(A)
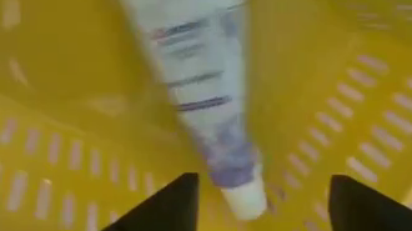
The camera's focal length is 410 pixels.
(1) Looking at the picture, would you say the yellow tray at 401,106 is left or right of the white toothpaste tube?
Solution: Right
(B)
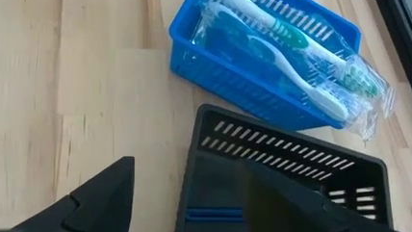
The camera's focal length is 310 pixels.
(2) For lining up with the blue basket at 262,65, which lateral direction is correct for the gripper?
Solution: Right
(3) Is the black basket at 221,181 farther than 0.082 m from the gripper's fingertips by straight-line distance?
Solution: Yes
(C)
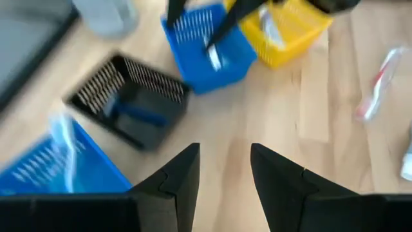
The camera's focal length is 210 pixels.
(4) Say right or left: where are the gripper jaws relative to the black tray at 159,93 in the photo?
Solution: Right
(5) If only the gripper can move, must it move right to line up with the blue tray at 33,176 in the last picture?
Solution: No
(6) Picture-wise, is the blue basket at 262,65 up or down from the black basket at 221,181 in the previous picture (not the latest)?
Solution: Up
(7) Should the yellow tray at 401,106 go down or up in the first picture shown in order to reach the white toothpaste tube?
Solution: Up
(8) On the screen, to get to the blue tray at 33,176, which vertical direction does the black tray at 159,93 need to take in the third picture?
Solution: Down
